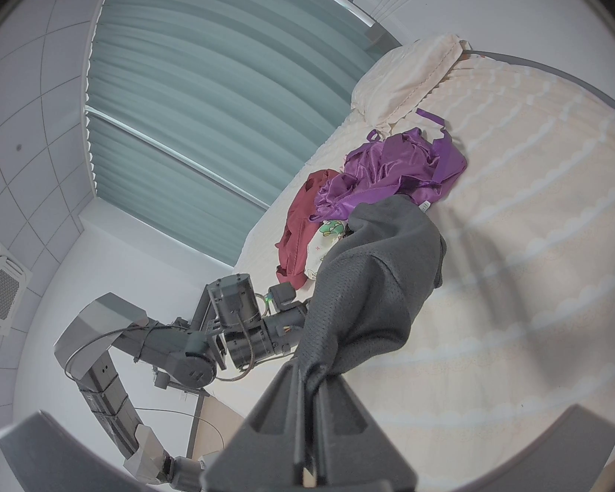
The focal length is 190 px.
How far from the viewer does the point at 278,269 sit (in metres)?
0.573

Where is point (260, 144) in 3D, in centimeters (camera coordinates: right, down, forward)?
(-40.0, -88.9, 155.8)

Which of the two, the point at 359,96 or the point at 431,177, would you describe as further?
the point at 359,96

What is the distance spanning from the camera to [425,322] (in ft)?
0.716

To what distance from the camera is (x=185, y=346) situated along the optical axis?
0.700 ft

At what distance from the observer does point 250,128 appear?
1.449 meters

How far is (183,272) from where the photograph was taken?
8.628ft

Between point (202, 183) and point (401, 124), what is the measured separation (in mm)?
2044

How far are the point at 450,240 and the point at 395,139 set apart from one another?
29.2 cm

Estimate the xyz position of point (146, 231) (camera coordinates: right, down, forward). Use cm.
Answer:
(-250.0, -27.4, 244.0)

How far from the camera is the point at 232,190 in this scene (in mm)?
1969

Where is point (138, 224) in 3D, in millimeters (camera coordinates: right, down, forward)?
(-2630, -391, 2396)

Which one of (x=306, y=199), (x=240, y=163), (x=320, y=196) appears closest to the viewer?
(x=320, y=196)

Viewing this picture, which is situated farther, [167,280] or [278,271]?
[167,280]

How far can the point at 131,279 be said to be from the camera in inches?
86.48

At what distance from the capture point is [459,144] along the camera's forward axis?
0.293 metres

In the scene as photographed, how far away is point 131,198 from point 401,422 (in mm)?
3367

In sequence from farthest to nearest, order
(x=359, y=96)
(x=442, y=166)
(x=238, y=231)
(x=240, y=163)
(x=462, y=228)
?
(x=238, y=231)
(x=240, y=163)
(x=359, y=96)
(x=442, y=166)
(x=462, y=228)

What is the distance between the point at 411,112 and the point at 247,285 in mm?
640

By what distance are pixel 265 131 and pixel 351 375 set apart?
67.85 inches

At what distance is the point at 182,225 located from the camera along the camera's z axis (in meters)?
2.454

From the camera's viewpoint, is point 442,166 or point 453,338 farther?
point 442,166

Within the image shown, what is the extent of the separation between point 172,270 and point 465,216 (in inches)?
131.20
